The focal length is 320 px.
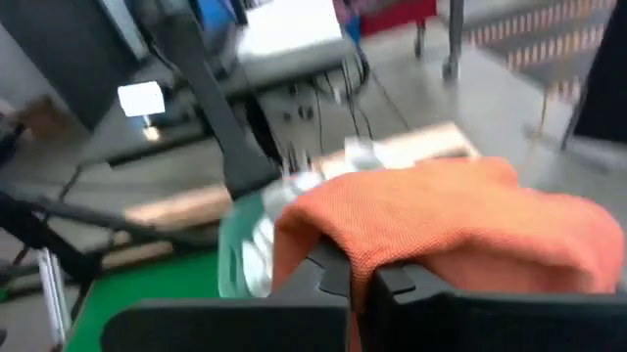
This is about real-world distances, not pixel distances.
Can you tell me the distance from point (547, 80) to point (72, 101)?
3535 millimetres

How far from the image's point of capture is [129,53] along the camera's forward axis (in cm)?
323.9

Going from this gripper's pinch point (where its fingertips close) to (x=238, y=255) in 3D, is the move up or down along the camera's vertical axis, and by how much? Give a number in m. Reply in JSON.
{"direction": "down", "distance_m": 0.089}

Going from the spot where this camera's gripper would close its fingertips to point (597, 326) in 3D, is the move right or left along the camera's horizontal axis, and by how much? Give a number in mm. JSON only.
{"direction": "right", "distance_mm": 20}

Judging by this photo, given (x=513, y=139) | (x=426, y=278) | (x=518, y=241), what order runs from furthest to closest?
(x=513, y=139) > (x=518, y=241) > (x=426, y=278)

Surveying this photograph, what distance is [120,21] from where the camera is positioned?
3.12 metres

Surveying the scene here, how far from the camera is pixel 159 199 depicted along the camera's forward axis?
71.3cm

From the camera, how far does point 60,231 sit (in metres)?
0.54

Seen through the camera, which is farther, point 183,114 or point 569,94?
point 569,94

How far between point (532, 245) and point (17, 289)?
839mm

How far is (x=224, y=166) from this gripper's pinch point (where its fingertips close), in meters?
0.41

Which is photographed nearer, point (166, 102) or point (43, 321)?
point (43, 321)

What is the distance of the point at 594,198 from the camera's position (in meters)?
1.43

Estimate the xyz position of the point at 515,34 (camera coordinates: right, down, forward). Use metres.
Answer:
(1.674, -1.203, 2.642)

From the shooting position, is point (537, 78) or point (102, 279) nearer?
point (102, 279)

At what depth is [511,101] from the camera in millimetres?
2065

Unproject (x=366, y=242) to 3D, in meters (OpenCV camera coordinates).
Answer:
(0.013, 0.017, 0.083)

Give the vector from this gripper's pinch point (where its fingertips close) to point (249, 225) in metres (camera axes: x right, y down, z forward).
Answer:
(-0.111, 0.053, 0.357)

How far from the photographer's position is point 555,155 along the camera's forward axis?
1654mm

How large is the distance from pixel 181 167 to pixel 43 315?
0.39m

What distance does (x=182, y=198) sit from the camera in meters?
0.69

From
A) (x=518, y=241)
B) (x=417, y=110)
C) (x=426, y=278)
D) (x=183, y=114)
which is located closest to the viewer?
(x=426, y=278)

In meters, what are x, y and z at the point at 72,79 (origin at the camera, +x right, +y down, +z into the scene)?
(-1.982, -0.787, 2.524)

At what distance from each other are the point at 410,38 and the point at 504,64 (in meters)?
1.01

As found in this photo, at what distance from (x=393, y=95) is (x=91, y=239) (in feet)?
7.25

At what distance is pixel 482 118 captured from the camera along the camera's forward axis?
201.0 centimetres

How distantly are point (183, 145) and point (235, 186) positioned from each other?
39.5 centimetres
